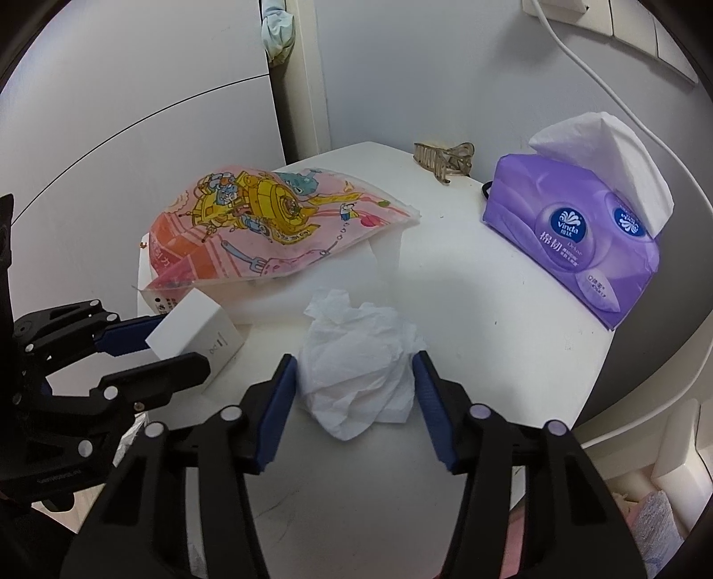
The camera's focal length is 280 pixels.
| camera range to the purple tissue pack @ (x=575, y=254) (cm) | 12.7 |
| the spot at (x=295, y=467) camera range (cm) | 9.8 |
| more distant of the spot at (x=424, y=176) / the crumpled white tissue @ (x=356, y=370) | spot at (x=424, y=176) |
| the purple tissue pack @ (x=575, y=254) / the crumpled white tissue @ (x=356, y=370) distance (cm) | 14.7 |
| lens-to-spot at (x=188, y=346) distance (cm) | 10.8 |
| the spot at (x=335, y=433) distance from viewpoint (cm) | 10.3 |
| distance from camera to the spot at (x=534, y=232) (cm) | 15.0 |
